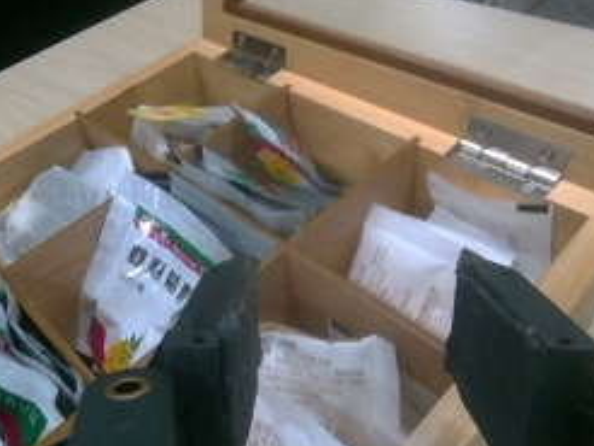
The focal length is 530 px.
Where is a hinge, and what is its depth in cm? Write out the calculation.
Pixel: (254, 59)
Edges: (246, 76), (261, 40)
Span in pixels = √((261 - 246)² + (76 - 40)²) = 39 px
Real span ≈ 1.9 cm
Depth = focal length × real span / span in pixels = 530 × 1.9 / 39 = 25.8 cm
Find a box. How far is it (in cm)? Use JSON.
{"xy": [382, 100], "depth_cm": 21.6}
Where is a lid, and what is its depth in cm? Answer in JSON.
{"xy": [457, 61], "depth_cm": 19.6}
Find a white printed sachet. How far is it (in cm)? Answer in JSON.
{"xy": [158, 249], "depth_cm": 18.9}
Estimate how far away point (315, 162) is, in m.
0.25
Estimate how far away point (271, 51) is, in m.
0.25
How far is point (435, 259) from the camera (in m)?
0.18
